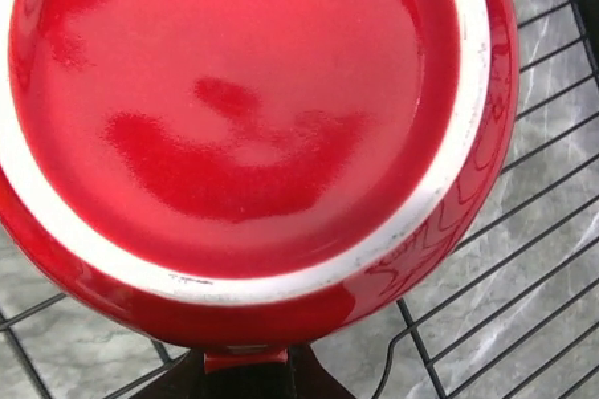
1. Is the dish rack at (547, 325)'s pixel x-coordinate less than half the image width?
No.
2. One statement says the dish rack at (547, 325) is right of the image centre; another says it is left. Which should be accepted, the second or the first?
The first.
